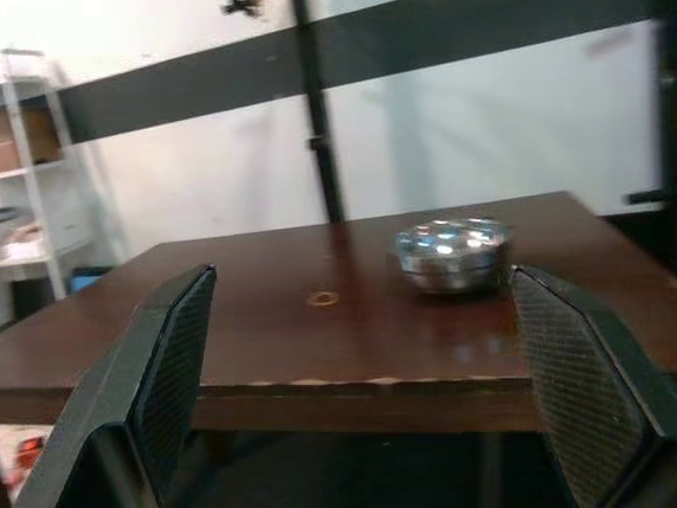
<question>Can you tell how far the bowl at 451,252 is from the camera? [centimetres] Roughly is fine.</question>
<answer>56</answer>
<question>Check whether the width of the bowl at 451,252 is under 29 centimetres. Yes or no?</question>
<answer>Yes.</answer>
